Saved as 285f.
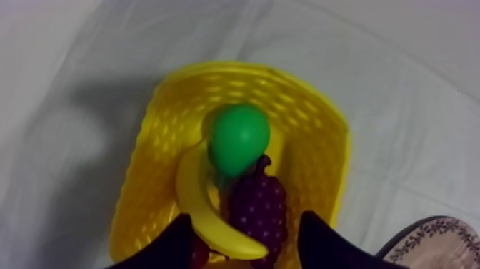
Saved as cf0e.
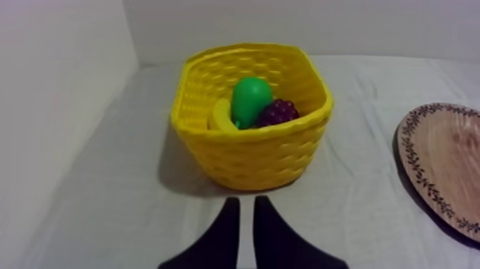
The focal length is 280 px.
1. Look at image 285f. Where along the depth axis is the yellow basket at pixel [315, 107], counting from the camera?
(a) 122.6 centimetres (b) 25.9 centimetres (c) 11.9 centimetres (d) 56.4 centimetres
b
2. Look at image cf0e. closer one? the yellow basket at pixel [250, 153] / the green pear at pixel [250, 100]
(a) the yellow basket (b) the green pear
a
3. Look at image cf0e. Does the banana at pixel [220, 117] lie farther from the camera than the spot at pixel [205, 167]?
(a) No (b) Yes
b
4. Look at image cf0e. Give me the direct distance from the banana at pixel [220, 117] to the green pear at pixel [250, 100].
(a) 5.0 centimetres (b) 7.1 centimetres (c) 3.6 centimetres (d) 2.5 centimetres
a
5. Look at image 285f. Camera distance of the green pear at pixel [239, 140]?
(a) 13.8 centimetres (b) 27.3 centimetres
b
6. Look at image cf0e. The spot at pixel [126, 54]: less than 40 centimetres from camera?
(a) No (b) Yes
a
